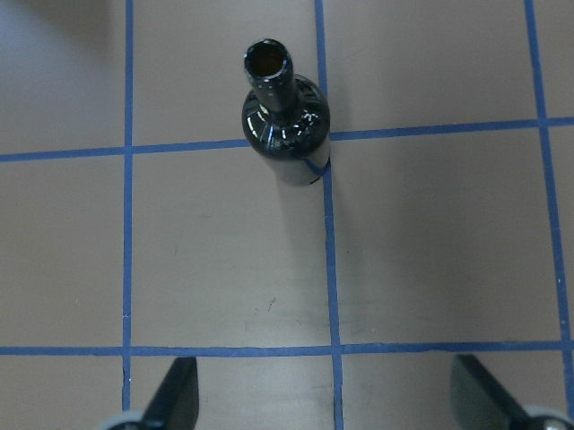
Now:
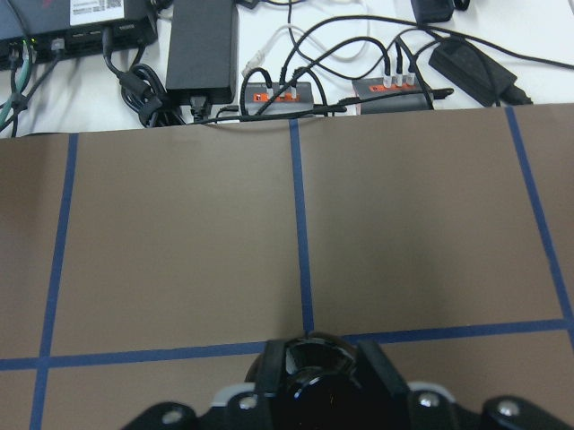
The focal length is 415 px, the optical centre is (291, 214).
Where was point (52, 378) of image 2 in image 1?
[135, 161]
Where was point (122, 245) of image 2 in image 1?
[177, 63]
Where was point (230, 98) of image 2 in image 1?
out of view
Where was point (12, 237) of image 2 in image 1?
[91, 59]
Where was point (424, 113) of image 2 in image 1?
out of view
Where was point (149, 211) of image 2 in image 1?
[196, 35]
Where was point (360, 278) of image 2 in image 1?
[368, 87]
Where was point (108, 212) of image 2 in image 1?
[163, 37]
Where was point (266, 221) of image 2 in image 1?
[292, 41]
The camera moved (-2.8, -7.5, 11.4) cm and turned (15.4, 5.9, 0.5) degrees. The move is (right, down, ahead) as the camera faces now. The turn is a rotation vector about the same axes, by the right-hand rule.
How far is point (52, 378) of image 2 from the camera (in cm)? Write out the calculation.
Same point in image 1: (135, 161)
Lens distortion: small
Without the rotation = (135, 161) rotated by (-15.4, -5.9, -0.5) degrees = (83, 275)
Shift in y = 275 - 378 = -103 px
Pixels from centre = 275 - 214 = 61 px
Depth = (focal length · move down - pixels from centre · move ahead) / shift = (415 · (-7.5) - 61 · 11.4) / (-103) = (-3112.5 - 695.4) / (-103) = -3807.9 / (-103) = 37.0 cm
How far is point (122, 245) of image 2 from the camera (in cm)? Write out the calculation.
Same point in image 1: (177, 63)
Lens distortion: small
Without the rotation = (177, 63) rotated by (-15.4, -5.9, -0.5) degrees = (137, 179)
Shift in y = 179 - 245 = -66 px
Pixels from centre = 179 - 214 = -35 px
Depth = (focal length · move down - pixels from centre · move ahead) / shift = (415 · (-7.5) - (-35) · 11.4) / (-66) = (-3112.5 - (-399)) / (-66) = -2713.5 / (-66) = 41.1 cm
